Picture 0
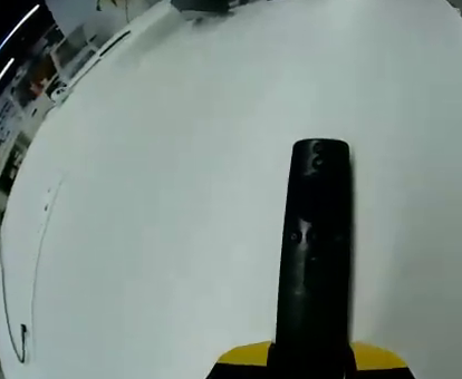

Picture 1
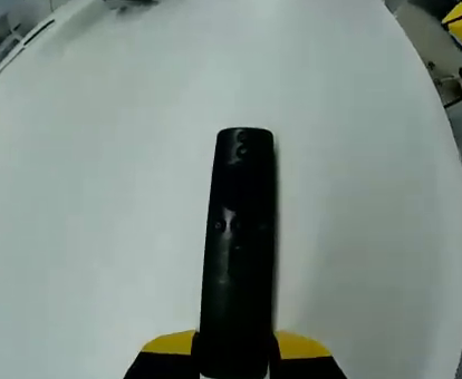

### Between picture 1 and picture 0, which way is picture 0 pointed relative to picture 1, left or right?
Left.

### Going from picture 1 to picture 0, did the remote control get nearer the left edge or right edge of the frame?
Right edge.

